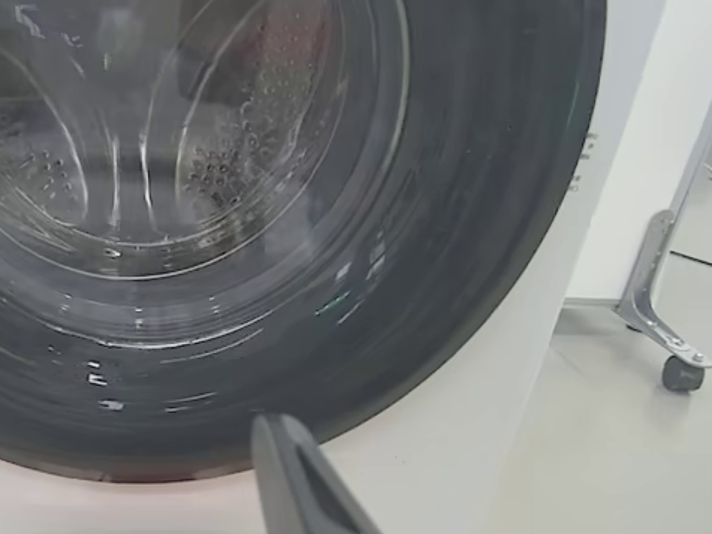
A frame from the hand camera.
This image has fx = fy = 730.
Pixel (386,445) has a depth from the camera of 55.7 cm.
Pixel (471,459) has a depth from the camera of 59.0 cm.
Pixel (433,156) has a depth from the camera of 45.7 cm.
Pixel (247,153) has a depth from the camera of 47.2 cm.
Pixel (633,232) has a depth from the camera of 130.7 cm.
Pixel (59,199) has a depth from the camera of 44.1 cm.
